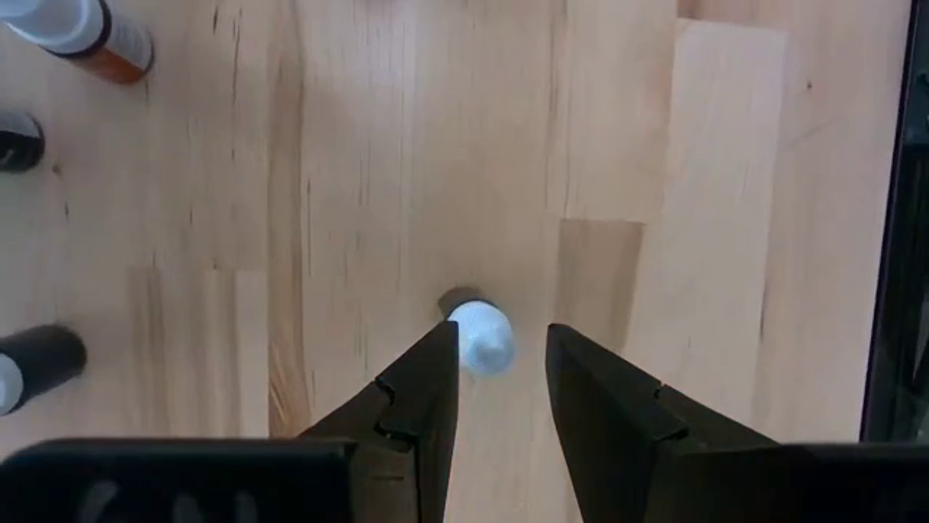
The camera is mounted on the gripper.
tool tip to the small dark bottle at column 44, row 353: 13 cm
